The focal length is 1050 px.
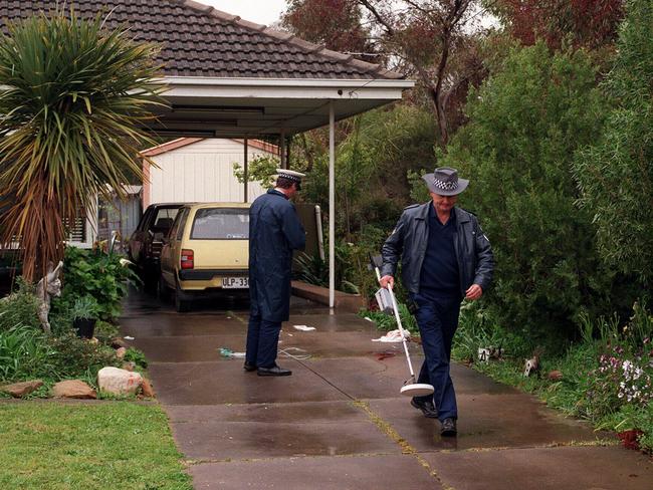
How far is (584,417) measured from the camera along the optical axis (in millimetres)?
7672

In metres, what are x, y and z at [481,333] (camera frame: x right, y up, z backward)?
(1.57, -0.90, -10.60)

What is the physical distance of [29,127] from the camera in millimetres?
10188

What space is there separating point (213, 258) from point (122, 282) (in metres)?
1.98

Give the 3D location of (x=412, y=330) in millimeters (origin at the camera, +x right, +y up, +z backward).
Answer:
(994, -994, -12102)

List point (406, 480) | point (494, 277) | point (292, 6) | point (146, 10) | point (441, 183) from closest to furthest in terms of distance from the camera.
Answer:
point (406, 480) → point (441, 183) → point (494, 277) → point (146, 10) → point (292, 6)

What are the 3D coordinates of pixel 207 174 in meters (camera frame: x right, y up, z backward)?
(-4.16, 2.48, -36.56)

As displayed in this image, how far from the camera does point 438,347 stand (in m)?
7.37

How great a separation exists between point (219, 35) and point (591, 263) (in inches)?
330

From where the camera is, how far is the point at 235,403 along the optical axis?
8289mm

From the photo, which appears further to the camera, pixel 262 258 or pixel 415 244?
pixel 262 258

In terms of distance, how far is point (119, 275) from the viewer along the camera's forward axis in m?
12.1

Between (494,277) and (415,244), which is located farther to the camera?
(494,277)

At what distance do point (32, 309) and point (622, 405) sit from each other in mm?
5286

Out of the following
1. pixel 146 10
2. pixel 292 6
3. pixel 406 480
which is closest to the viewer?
pixel 406 480

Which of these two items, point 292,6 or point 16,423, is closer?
point 16,423

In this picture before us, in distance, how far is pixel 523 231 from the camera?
29.1ft

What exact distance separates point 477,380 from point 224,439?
300 centimetres

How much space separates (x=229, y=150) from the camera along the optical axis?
3650 cm

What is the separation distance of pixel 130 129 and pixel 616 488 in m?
6.23

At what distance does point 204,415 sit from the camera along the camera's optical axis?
7.80 metres

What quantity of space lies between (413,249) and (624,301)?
2354 millimetres

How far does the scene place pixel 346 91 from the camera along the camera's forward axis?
14.4 metres
